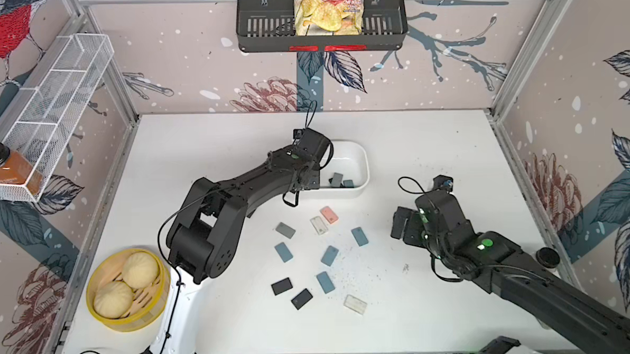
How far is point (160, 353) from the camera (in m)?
0.633
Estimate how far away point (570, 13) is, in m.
0.963
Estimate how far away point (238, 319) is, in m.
0.837
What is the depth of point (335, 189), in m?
1.048
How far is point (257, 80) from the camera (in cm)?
119.4
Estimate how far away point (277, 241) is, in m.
0.951
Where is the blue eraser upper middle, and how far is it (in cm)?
(358, 233), 95.8 cm
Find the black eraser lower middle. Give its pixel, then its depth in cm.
(286, 284), 87.8 cm
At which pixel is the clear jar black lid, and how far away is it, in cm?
(546, 254), 81.9 cm
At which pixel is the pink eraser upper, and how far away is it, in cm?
(331, 217), 98.2 cm
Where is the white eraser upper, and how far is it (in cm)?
(320, 227), 96.4 cm
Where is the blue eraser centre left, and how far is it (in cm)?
(281, 249), 93.7 cm
